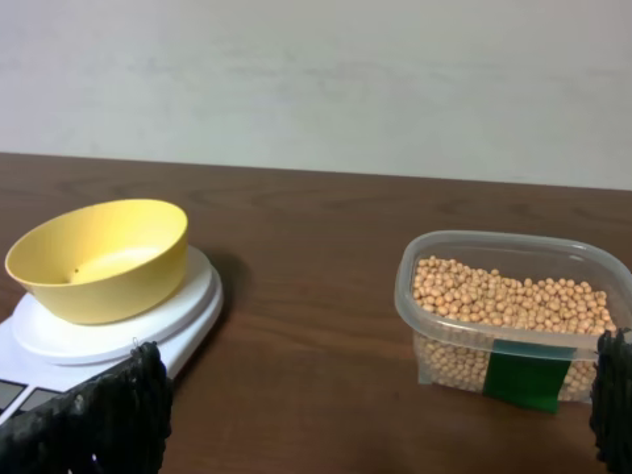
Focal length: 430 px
1. Would the scale at (40,354) appear on the right or left if this photo were shown mirrored?
right
2. Is the scale at (40,354) most distant from the right or left edge of the photo?
right
